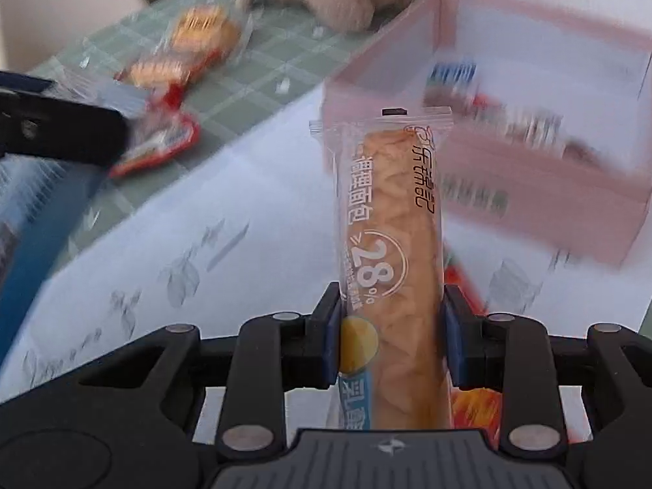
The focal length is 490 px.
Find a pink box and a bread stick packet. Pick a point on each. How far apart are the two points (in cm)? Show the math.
Pink box: pixel (589, 71), depth ≈ 38.5 cm
Bread stick packet: pixel (393, 383), depth ≈ 11.1 cm
Gap in the image plane ≈ 22.0 cm
Depth gap = 38.5 - 11.1 = 27.4 cm
Distance = √(gap in the image plane² + depth gap²) = √(22.0² + 27.4²) = 35.1 cm
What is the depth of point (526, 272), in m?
0.260
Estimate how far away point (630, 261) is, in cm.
26.3
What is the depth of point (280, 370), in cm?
7.3
